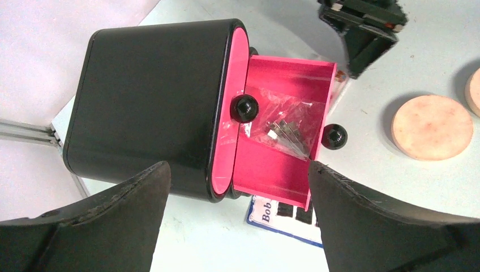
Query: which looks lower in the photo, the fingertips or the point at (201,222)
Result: The point at (201,222).
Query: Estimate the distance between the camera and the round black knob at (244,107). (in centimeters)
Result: 24.9 cm.
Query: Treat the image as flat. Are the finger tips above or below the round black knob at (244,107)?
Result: Below.
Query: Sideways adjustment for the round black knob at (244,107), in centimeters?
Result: 0.5 cm to the right.
